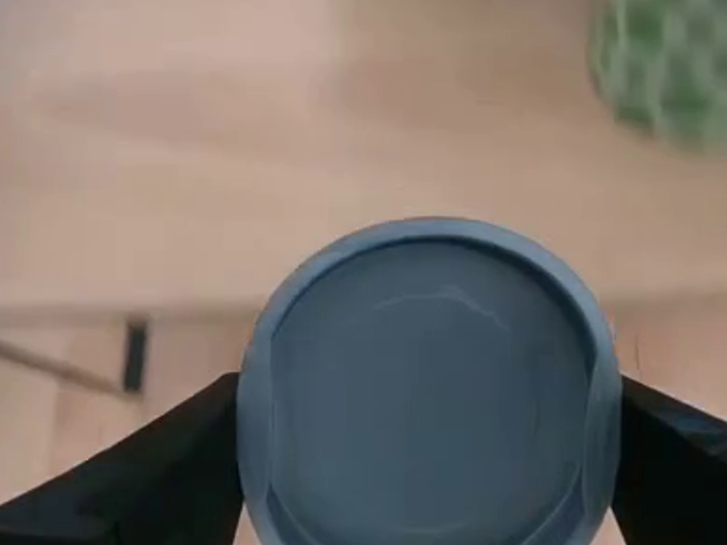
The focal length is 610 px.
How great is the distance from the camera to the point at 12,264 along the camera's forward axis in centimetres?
18.1

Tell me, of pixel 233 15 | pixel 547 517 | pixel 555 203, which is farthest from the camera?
pixel 233 15

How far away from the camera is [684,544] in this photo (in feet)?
0.25

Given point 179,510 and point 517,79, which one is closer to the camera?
point 179,510

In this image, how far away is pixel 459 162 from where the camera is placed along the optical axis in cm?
17.9

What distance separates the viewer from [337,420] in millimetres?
96

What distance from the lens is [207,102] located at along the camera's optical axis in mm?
194

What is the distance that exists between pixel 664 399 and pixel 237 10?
7.01 inches

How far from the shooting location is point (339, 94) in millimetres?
190

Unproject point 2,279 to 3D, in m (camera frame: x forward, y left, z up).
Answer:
(0.179, 0.106, -0.002)

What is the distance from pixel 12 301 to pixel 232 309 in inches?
2.56

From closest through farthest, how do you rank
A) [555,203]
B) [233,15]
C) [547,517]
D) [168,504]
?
[168,504] < [547,517] < [555,203] < [233,15]

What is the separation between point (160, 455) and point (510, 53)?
163 millimetres

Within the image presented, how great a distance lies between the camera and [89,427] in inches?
12.07

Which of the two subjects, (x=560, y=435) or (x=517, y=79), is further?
(x=517, y=79)

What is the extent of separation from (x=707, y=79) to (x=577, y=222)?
0.153ft

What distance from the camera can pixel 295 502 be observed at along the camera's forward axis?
9.4 centimetres

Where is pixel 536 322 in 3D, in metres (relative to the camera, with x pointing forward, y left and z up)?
(0.098, -0.028, -0.008)

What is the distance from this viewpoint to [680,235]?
0.541 feet

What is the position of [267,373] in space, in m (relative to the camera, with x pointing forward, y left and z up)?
(0.091, 0.014, -0.015)

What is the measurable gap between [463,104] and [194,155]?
8.3 centimetres

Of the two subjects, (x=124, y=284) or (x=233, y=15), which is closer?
(x=124, y=284)

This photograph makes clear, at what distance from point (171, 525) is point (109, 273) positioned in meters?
0.12
